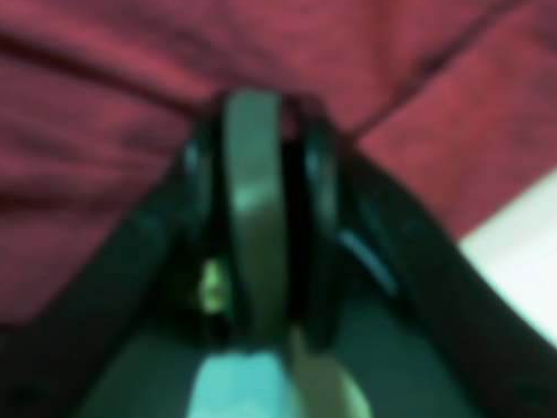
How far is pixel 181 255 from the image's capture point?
0.084 m

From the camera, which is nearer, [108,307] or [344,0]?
[108,307]

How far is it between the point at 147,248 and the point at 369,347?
1.32 inches

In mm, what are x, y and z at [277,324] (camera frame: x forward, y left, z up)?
(99, 0, -19)

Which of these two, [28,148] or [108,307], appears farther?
[28,148]

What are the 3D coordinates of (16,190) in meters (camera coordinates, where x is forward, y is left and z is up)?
(0.122, 0.052, 0.004)

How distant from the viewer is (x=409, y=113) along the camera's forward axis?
0.387 feet

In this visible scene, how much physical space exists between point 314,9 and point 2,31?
0.064 m

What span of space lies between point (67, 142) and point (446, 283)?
0.272 ft

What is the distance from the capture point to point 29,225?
4.80 inches

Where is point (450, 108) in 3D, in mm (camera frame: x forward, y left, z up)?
(118, -34, 20)

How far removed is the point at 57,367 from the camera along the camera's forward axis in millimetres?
62

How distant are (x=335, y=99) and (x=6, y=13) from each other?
7.1 centimetres

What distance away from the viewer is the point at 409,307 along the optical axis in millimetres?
71

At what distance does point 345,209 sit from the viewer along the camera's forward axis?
0.090 meters

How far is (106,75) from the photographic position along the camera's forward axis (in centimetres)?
12.4

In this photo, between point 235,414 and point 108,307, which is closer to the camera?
point 108,307

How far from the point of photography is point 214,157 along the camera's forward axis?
0.098 m

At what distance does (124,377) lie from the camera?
67 mm

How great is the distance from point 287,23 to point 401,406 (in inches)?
3.05

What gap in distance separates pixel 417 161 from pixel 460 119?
0.040 ft
